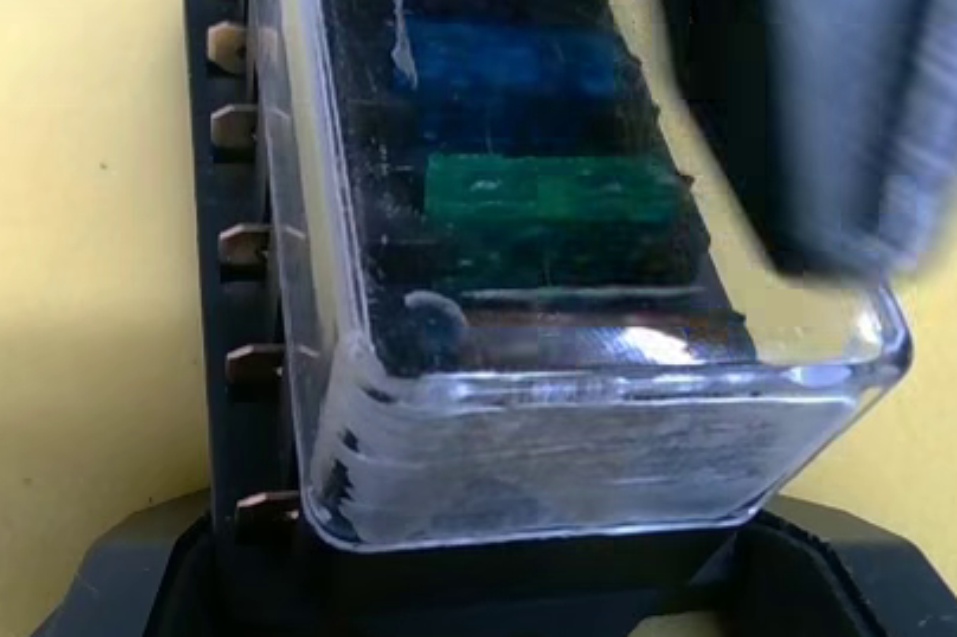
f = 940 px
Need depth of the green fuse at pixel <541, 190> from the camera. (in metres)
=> about 0.068 m
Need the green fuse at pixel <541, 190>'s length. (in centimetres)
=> about 1.9 cm
